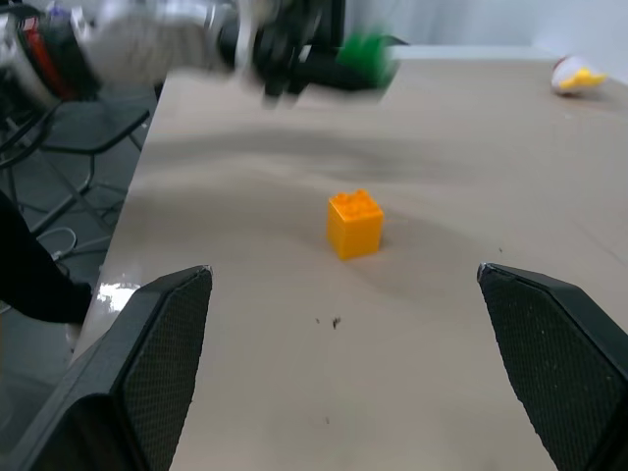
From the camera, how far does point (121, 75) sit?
330 mm

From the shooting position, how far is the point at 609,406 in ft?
0.198

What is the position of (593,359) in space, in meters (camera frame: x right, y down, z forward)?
(0.046, 0.020, 0.062)

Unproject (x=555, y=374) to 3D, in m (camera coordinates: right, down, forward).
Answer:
(0.046, 0.026, 0.072)

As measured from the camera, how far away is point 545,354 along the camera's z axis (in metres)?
0.075

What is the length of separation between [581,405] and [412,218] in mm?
266

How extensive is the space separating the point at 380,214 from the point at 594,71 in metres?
0.557

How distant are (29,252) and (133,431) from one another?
976 mm

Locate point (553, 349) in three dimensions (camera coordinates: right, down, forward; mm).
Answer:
(46, 21, 72)

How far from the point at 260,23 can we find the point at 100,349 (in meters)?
0.288

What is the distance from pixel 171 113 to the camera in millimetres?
494

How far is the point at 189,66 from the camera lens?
339 mm

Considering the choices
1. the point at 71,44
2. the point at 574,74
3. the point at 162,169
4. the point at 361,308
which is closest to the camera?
the point at 361,308

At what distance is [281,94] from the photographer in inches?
12.80

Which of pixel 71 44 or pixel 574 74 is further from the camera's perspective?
pixel 574 74

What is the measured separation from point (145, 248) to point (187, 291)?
0.231 meters

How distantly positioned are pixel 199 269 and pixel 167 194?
0.276 m

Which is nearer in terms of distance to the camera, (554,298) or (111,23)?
(554,298)

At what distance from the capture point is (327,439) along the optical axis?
7.16 inches

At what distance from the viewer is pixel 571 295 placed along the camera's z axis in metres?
0.074

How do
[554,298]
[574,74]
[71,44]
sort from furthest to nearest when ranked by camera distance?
[574,74]
[71,44]
[554,298]

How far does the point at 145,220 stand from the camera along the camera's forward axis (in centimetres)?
31.8

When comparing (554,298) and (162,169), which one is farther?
(162,169)
